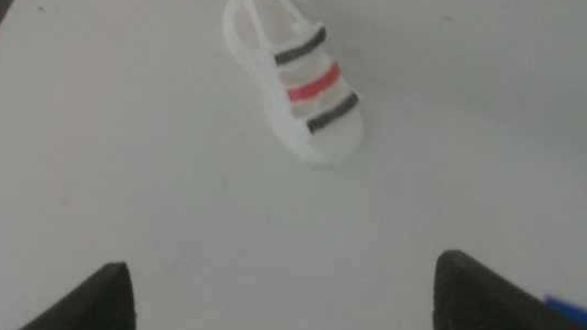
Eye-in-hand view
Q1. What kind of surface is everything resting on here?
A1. It is a plain, smooth, light grey surface.

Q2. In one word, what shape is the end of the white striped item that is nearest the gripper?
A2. Rounded

Q3. Let me know the depth of the shoe at (297, 75). (in millimeters)
A3. 310 mm

Q4. What's the depth to the spot at pixel (283, 191) in millimeters?
A4. 330 mm

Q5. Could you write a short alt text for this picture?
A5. A small white sandal-like object with dark and red stripes lies on a pale surface, with dark gripper fingertips at the bottom edge.

